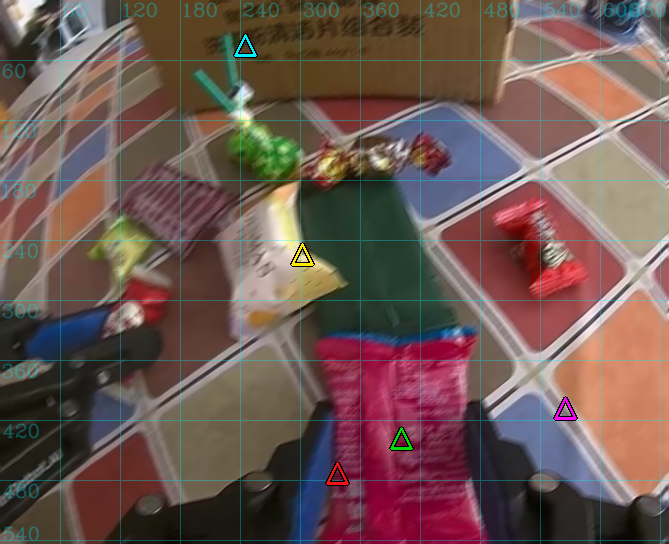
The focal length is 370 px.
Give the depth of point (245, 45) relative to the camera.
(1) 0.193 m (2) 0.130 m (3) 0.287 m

(1)

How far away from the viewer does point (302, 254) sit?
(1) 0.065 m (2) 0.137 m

(2)

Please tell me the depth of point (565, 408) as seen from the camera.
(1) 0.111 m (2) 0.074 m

(1)

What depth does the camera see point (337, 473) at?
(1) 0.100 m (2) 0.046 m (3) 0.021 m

(1)

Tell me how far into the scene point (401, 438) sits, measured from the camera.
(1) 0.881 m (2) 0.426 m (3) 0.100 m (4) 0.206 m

(3)

